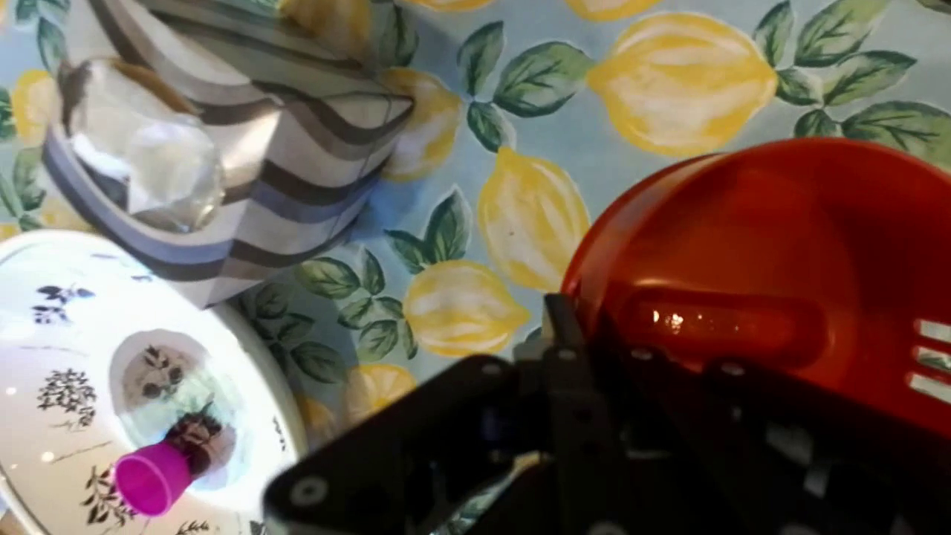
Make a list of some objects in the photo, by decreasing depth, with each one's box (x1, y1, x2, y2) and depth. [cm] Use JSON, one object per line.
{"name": "white floral plate", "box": [0, 230, 305, 535], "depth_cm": 46.8}
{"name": "pink plastic cup", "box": [114, 442, 192, 517], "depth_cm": 44.6}
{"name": "striped paper bag", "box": [43, 0, 413, 307], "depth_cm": 24.1}

